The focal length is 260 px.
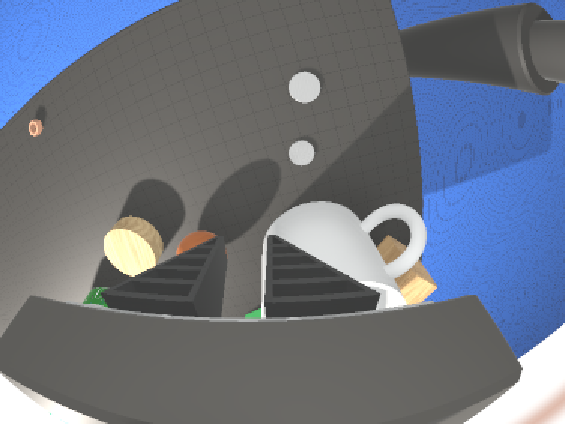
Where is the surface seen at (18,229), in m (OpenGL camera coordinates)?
(-0.308, -0.023, -0.199)

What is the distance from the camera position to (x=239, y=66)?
0.15m

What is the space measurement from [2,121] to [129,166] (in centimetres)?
163.2

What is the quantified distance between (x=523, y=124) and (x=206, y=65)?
1.67 m

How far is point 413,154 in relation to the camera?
18.7 centimetres

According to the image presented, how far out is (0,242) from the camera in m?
0.21

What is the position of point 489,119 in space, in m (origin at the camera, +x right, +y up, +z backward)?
(1.031, 0.449, -0.977)

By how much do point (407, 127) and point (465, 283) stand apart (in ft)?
6.12

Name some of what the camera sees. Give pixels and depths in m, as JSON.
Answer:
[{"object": "coin", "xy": [301, 152], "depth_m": 0.181}, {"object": "nut", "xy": [35, 130], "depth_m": 0.153}, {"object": "cylinder", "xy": [132, 245], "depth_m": 0.189}]

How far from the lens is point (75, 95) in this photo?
0.483ft

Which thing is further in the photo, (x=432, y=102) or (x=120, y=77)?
(x=432, y=102)

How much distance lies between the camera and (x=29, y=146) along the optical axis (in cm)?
16.0

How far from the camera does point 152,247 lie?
0.19 meters

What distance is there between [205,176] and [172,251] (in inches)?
3.13

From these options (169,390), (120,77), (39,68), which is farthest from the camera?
(39,68)

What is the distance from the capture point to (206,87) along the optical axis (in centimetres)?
15.8

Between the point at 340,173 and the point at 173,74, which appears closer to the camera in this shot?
the point at 173,74

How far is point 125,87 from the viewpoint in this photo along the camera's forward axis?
0.15m
